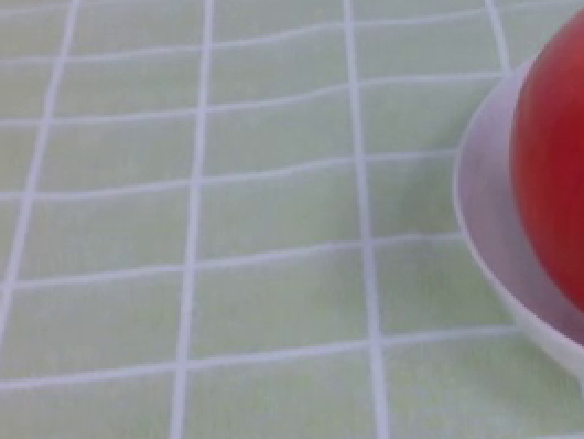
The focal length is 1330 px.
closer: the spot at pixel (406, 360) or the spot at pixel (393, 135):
spot at pixel (406, 360)
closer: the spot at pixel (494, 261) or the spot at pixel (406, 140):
spot at pixel (494, 261)
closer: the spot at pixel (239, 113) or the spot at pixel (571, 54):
spot at pixel (571, 54)
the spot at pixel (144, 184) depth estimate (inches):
15.7
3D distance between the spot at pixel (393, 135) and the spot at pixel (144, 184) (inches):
2.9
